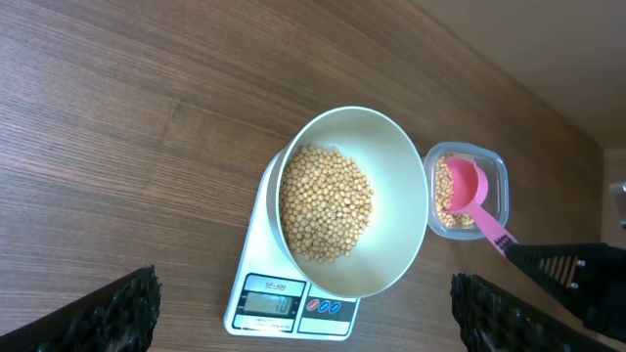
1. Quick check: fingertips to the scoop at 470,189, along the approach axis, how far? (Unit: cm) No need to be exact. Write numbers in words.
twenty-seven centimetres
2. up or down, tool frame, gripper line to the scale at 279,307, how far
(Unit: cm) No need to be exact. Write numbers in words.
down nineteen centimetres
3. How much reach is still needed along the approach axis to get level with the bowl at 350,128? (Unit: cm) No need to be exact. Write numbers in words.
twenty-three centimetres
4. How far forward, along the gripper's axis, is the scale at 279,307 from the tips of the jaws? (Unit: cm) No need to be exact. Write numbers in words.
sixteen centimetres
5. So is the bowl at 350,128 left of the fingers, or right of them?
right
